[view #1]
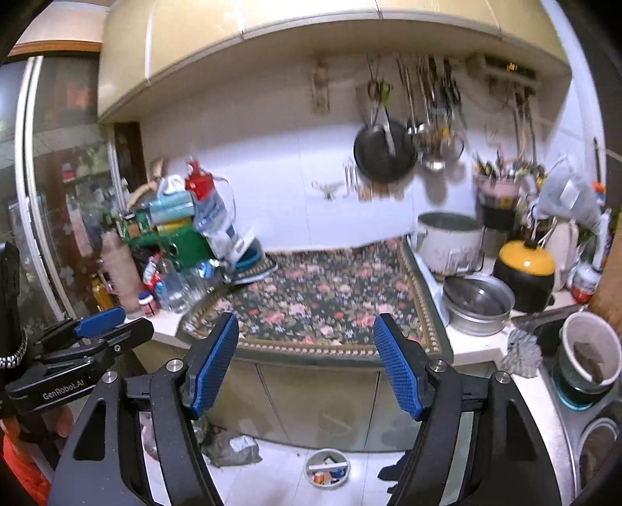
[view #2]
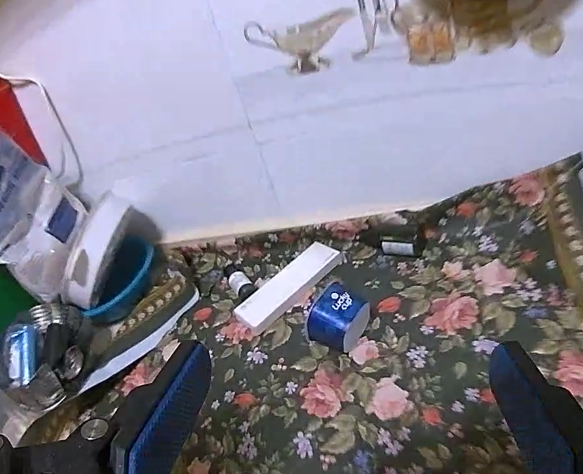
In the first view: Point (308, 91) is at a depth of 76.6 centimetres.
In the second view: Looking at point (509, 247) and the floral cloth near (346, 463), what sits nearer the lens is the floral cloth near (346, 463).
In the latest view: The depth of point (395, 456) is 31.1 centimetres.
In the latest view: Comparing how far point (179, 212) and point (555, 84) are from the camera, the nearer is point (555, 84).
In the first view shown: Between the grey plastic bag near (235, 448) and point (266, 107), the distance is 153.3 centimetres.
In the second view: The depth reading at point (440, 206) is 50.0 centimetres.
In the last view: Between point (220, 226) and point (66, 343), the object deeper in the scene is point (220, 226).
